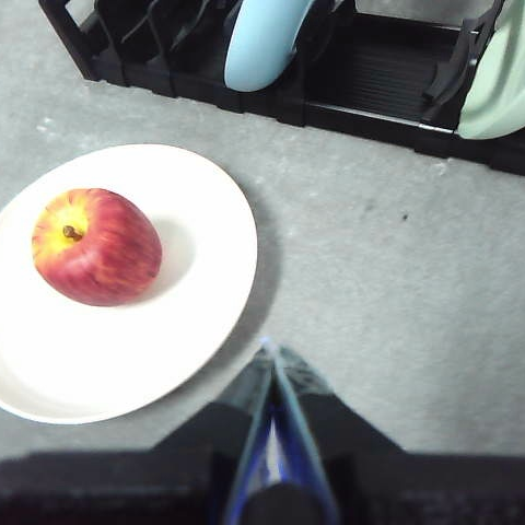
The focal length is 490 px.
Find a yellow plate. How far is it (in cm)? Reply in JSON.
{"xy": [179, 317], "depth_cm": 31.7}
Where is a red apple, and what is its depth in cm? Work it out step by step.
Position in the image: (96, 246)
Edge pixels: (71, 299), (122, 197)
Size in the image = √((122 - 71)² + (299 - 197)²) = 114 px
Real size ≈ 6.7 cm
Depth = focal length × real size / size in the image = 490 × 6.7 / 114 = 28.8 cm
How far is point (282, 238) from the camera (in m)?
0.338
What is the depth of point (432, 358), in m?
0.281
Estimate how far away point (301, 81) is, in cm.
35.6
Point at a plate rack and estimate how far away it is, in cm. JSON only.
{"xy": [375, 89], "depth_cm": 38.6}
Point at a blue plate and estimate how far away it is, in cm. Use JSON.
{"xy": [260, 45], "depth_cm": 29.0}
